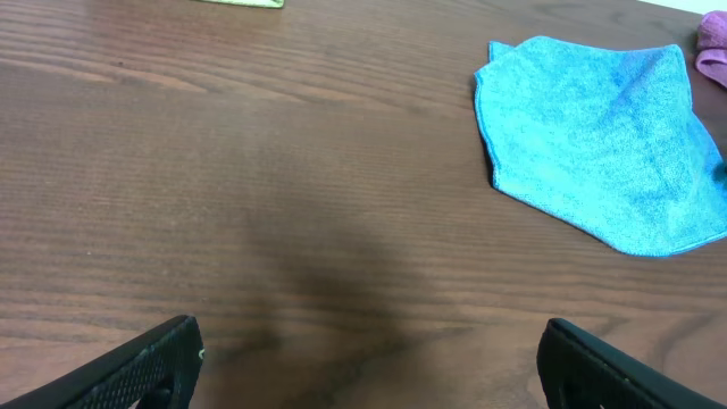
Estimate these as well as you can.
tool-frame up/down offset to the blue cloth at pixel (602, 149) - 3.1 cm down
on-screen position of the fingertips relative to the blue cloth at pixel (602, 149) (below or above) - below
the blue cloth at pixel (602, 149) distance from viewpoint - 34.2 cm
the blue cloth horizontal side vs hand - right
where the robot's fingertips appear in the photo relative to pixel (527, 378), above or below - above
